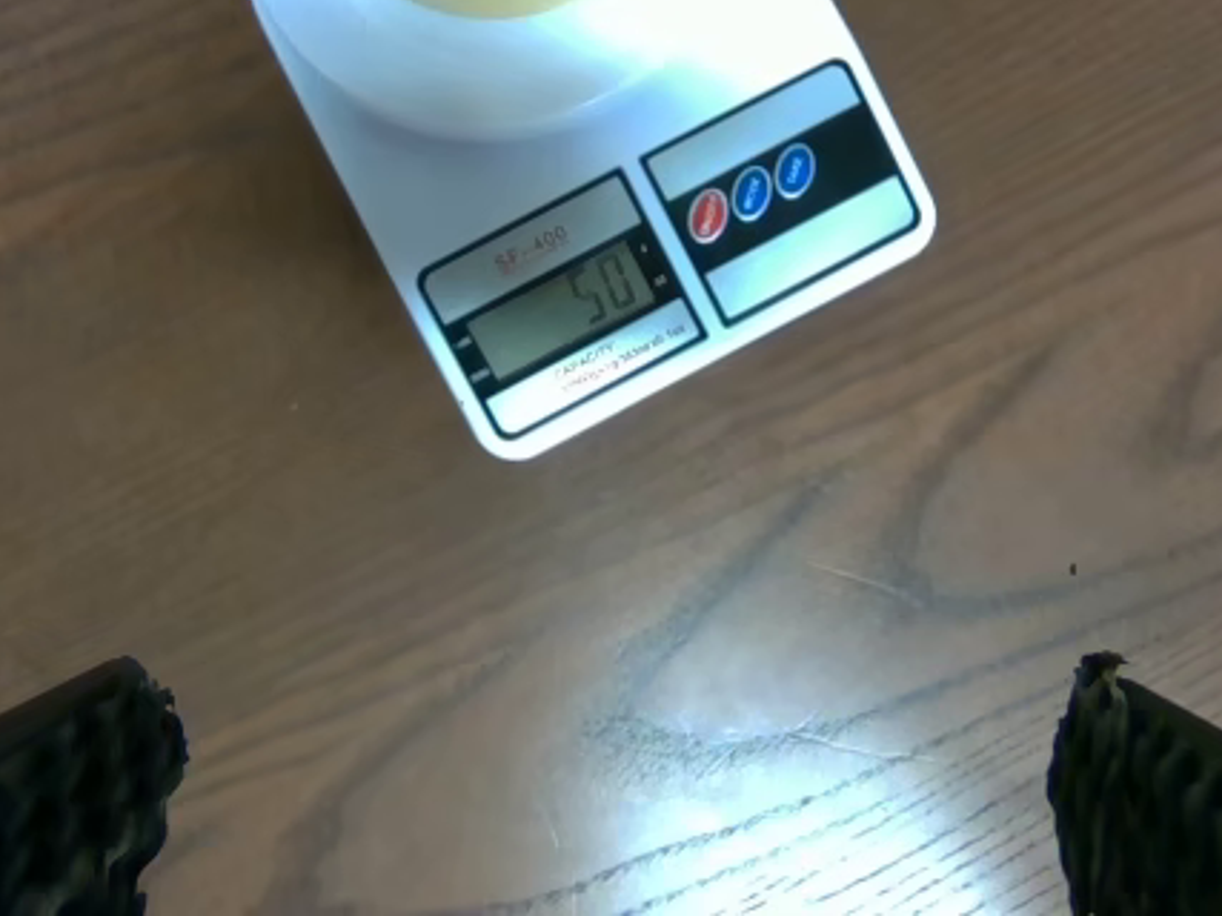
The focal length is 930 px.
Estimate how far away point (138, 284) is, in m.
0.287
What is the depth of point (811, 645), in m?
0.282
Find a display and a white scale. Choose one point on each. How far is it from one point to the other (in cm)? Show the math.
Display: at (582, 301), depth ≈ 27.0 cm
White scale: at (685, 196), depth ≈ 27.0 cm
Offset in the image plane ≈ 4.3 cm
Depth offset = 27.0 - 27.0 = 0.0 cm
Total distance = √(offset in the image plane² + depth offset²) = √(4.3² + 0.0²) = 4.3 cm
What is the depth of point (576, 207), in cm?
26.8
